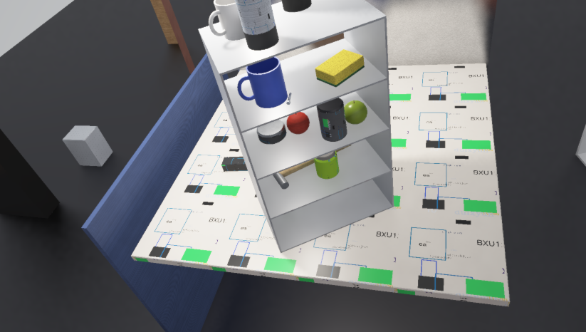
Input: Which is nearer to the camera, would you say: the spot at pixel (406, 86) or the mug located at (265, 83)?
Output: the mug located at (265, 83)
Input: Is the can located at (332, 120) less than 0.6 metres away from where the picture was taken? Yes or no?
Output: no
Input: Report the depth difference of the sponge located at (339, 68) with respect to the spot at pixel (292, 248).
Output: -0.28 metres
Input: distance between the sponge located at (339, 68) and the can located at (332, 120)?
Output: 0.14 metres
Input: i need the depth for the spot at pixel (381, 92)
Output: 1.21 metres
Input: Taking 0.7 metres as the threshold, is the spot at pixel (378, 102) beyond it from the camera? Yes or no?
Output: yes
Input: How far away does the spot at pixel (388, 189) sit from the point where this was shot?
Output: 1.45 metres
